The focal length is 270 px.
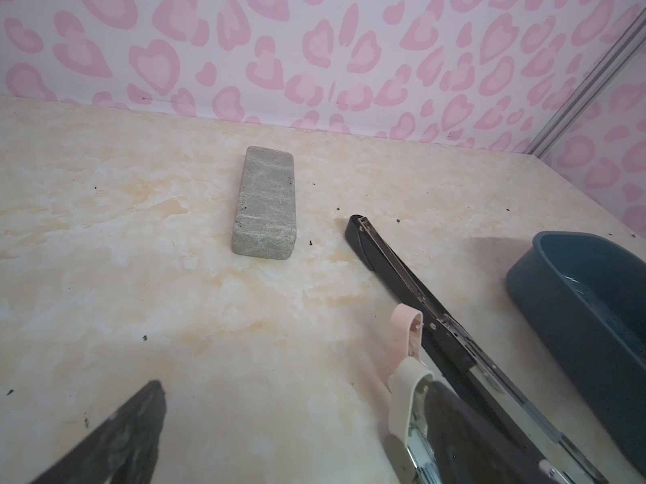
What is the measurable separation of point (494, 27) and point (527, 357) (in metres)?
0.546

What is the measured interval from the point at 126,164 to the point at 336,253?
287mm

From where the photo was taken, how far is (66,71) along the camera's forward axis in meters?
0.371

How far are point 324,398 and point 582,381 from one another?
259 mm

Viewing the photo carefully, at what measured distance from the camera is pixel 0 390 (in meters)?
0.155

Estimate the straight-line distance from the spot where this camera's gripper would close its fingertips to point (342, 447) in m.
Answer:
0.143

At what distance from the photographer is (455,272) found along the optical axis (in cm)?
36.8

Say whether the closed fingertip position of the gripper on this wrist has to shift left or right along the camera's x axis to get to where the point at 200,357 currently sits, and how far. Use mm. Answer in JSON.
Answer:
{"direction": "left", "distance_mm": 87}

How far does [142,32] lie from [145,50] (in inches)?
0.84

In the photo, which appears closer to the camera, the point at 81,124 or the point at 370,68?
the point at 81,124

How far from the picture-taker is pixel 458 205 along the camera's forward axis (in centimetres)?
48.6

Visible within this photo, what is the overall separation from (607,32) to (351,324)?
2.620 ft

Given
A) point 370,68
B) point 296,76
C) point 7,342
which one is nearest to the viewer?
point 7,342

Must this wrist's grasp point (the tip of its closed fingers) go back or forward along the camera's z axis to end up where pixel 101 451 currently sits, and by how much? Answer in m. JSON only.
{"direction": "back", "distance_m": 0.034}

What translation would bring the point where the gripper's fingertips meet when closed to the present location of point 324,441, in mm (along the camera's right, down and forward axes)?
(12, 86, 107)

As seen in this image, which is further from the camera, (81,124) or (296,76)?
(296,76)

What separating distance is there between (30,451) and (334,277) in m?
0.260

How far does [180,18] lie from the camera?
1.239 ft

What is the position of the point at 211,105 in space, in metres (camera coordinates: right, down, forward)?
(-0.203, -0.232, 0.470)

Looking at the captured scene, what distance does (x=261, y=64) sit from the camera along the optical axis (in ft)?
1.489

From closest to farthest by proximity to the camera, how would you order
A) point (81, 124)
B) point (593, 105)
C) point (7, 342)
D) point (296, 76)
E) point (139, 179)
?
1. point (7, 342)
2. point (139, 179)
3. point (81, 124)
4. point (296, 76)
5. point (593, 105)

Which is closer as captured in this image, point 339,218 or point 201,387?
point 201,387

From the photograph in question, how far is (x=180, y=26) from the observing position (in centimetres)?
38.4

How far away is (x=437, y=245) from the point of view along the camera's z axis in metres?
0.395

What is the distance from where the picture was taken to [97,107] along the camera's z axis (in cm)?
38.3

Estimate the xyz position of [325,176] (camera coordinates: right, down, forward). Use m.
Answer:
(0.001, -0.097, 0.431)

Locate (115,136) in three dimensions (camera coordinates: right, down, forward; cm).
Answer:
(-29.4, -14.0, 35.1)
